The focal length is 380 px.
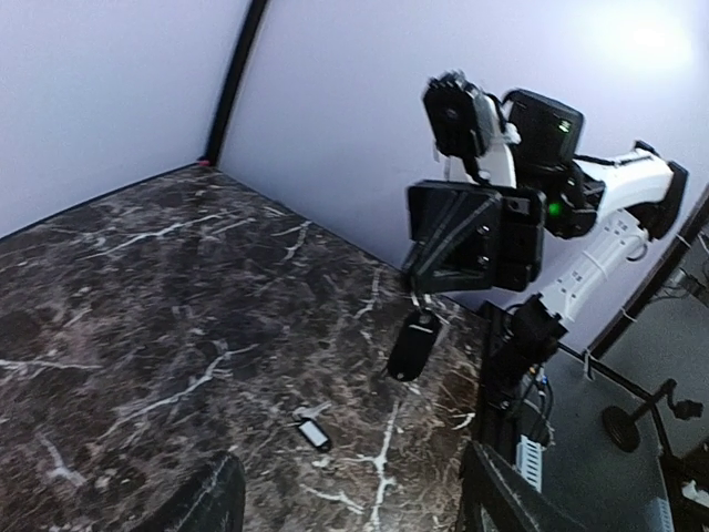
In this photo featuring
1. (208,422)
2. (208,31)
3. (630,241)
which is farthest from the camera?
(208,31)

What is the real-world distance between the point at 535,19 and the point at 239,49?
0.61 m

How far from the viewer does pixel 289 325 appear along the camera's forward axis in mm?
517

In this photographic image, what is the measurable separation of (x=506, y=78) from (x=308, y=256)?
0.49 m

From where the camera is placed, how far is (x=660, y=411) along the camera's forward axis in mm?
696

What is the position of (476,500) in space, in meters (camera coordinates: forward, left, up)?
(0.070, -0.029, -0.051)

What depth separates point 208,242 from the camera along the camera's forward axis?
23.24 inches

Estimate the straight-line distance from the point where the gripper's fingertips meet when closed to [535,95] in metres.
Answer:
0.30

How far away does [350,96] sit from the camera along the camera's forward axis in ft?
2.35

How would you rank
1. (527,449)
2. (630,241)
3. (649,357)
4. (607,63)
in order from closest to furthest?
(630,241), (527,449), (607,63), (649,357)

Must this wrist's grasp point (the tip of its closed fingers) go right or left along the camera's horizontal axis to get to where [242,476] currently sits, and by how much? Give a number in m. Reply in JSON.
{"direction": "left", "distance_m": 0.027}

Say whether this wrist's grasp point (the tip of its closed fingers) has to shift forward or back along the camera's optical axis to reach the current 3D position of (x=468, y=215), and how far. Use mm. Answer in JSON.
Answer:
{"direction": "forward", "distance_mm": 129}

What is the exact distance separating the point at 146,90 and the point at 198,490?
701 mm

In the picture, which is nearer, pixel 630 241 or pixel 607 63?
pixel 630 241

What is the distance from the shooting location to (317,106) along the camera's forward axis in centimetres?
74.9

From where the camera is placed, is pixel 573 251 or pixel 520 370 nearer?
pixel 520 370

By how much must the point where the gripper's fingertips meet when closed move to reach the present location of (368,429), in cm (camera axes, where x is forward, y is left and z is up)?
(33.0, -2.5, -13.7)

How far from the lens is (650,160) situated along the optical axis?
1.217 ft

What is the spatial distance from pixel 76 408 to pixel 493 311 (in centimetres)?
74.6

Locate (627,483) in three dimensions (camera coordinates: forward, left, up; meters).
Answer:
(0.463, -0.496, -0.379)

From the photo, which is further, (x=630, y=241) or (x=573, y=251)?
(x=573, y=251)

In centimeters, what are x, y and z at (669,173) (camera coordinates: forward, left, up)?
(35.8, -42.2, 12.3)

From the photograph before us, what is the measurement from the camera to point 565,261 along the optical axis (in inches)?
26.32

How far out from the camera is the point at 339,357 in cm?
50.2

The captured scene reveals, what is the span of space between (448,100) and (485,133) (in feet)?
0.10

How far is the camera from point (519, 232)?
0.773 feet

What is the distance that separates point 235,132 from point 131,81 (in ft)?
1.09
